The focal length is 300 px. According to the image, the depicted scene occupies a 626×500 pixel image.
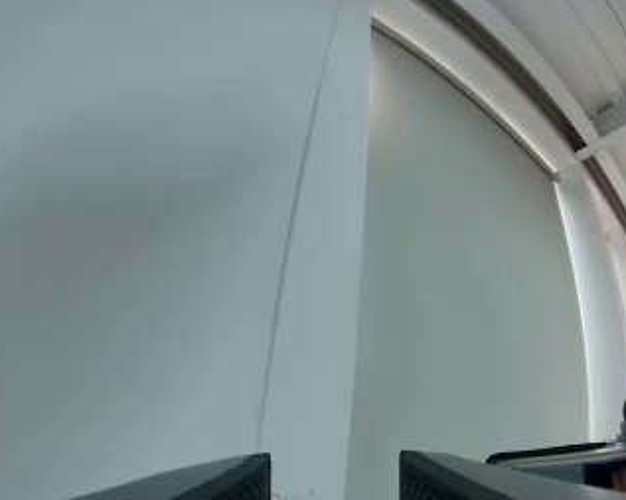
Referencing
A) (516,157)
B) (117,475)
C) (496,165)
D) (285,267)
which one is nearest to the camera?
(117,475)

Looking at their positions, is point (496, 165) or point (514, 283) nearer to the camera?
point (514, 283)

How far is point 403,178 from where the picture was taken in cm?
84.4

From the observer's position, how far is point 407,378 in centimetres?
56.4

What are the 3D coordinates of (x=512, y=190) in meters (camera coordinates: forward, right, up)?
(1.230, 0.912, 0.309)

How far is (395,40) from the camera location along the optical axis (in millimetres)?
1258

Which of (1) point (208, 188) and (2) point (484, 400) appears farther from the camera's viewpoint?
(2) point (484, 400)

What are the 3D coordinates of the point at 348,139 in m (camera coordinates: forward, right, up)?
(0.470, 0.054, 0.176)

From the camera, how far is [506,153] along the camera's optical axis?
1.391 meters

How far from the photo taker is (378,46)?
117.1cm

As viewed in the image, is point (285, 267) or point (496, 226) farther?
point (496, 226)

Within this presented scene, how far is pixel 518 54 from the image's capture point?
1.288 m

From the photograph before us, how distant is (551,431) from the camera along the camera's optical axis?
74.3cm

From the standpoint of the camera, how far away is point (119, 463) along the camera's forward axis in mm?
185

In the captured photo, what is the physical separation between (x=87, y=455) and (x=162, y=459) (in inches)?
2.53

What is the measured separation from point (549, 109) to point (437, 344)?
79.51 inches

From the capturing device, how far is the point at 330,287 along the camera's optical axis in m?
0.342

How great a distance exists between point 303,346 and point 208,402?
10.9 cm

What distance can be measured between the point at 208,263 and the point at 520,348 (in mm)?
982

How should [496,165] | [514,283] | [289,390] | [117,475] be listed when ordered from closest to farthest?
[117,475] → [289,390] → [514,283] → [496,165]

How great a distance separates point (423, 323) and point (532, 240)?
0.907m

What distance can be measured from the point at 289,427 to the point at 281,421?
1.0 centimetres

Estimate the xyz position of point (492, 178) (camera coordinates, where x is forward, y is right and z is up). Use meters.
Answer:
(1.162, 0.757, 0.331)
